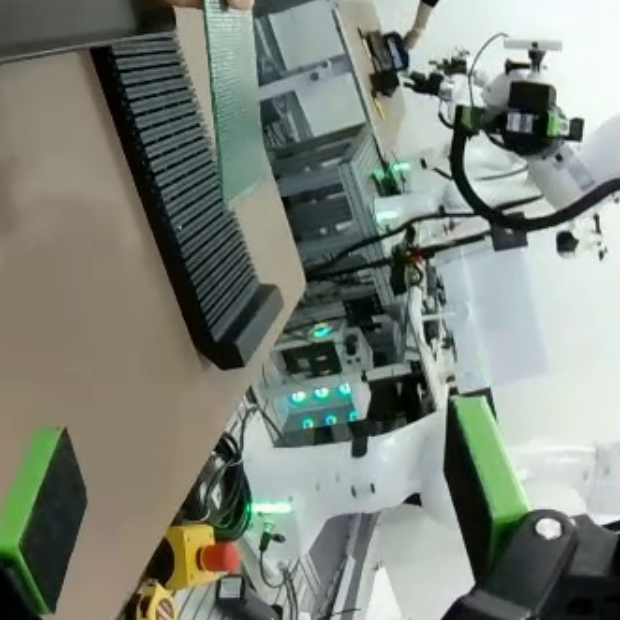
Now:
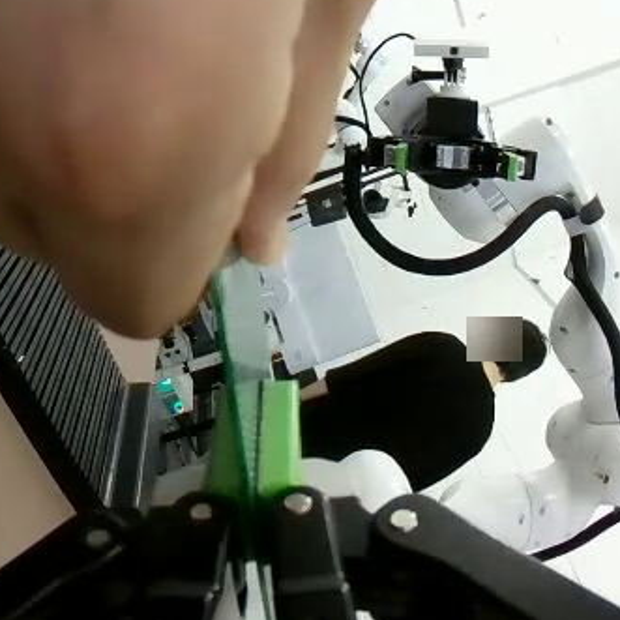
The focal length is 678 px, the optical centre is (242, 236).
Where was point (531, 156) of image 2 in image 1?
[578, 121]
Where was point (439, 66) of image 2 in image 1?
[526, 58]
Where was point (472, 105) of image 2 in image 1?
[547, 88]
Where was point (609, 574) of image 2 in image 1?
out of view
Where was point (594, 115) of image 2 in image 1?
out of view
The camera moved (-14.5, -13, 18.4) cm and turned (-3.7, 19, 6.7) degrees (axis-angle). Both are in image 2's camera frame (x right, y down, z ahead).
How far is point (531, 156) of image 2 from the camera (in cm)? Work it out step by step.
Match in image 1: (578, 121)
Lens distortion: too large to triangulate
Depth: about 56.6 cm
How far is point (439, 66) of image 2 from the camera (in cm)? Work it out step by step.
Match in image 1: (526, 58)
Lens distortion: too large to triangulate
Depth: about 65.7 cm
